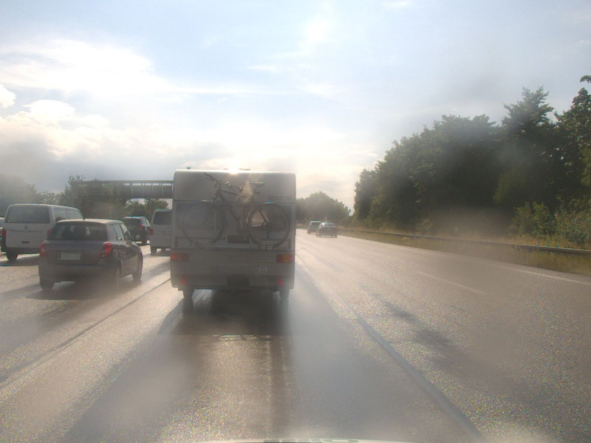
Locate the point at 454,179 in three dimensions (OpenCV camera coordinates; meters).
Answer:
(10.92, -2.73, 41.33)

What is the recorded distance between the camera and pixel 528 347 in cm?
760

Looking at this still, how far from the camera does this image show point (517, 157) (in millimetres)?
36680

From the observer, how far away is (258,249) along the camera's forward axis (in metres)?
9.70

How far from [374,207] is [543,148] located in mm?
37164

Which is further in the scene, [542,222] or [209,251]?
[542,222]

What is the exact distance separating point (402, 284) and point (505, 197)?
74.2 ft

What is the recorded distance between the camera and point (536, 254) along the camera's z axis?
2303 centimetres

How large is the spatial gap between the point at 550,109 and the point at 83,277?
3593cm

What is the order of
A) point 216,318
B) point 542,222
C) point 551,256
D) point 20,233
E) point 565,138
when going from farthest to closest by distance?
1. point 565,138
2. point 542,222
3. point 551,256
4. point 20,233
5. point 216,318

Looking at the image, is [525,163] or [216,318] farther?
[525,163]

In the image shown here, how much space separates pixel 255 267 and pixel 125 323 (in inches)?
92.2

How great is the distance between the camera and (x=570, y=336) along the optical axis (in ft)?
27.7

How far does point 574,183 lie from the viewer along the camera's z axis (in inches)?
1473

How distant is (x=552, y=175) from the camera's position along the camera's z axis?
36884 mm

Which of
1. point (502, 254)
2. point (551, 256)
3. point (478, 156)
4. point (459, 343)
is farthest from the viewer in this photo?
point (478, 156)

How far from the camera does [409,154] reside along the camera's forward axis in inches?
1965

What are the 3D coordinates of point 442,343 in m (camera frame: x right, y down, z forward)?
(1.87, 1.48, 7.65)

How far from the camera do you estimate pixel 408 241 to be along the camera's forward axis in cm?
4346

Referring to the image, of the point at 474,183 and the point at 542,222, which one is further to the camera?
the point at 474,183

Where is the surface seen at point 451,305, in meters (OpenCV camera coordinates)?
(2.94, 1.51, 11.32)

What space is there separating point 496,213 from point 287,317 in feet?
94.9

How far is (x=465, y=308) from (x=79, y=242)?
764cm
